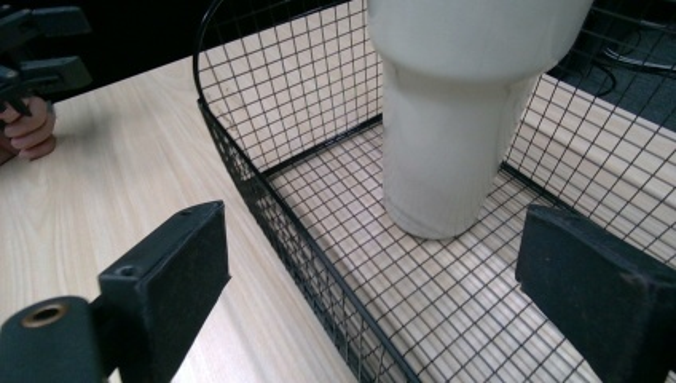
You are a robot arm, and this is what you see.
the tumbler @ <453, 120> camera range	17.2 cm
depth reading for pixel <337, 123>	37.1 cm
distance camera to pixel <19, 34>	31.5 cm
camera-to-pixel <313, 181> distance	31.6 cm
camera-to-pixel <487, 268> distance	24.9 cm
